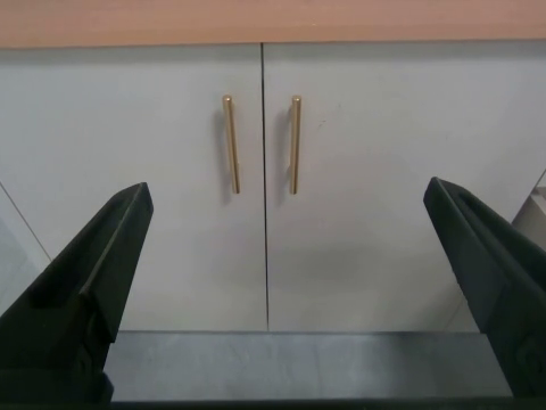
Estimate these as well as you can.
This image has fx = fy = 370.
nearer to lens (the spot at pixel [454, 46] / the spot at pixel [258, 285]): the spot at pixel [454, 46]
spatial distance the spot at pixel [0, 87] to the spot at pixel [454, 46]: 0.50 meters
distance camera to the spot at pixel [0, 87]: 0.40 meters
